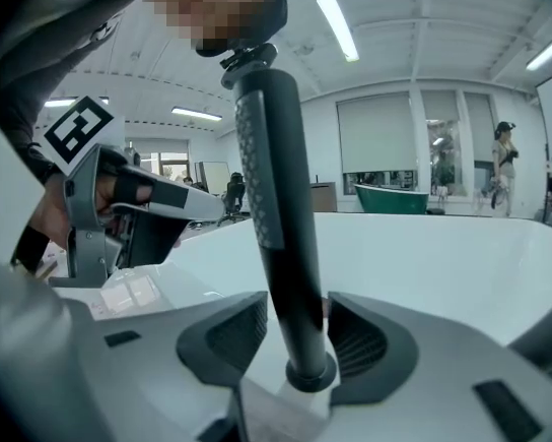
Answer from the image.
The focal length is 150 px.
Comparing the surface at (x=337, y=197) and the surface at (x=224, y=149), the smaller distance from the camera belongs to the surface at (x=337, y=197).
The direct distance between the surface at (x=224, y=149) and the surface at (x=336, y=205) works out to 399 centimeters.
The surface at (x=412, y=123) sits 187 centimeters from the camera.
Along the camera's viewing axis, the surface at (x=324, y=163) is 312 centimeters out.
